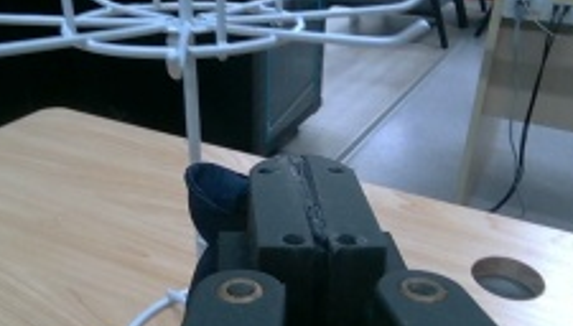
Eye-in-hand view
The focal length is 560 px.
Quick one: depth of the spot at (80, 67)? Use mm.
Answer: 1518
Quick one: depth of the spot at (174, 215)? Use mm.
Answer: 466
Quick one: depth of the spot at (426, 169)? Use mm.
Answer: 1905
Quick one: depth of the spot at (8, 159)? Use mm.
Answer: 554
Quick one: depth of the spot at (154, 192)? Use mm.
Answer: 500
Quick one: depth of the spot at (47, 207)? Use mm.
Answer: 473
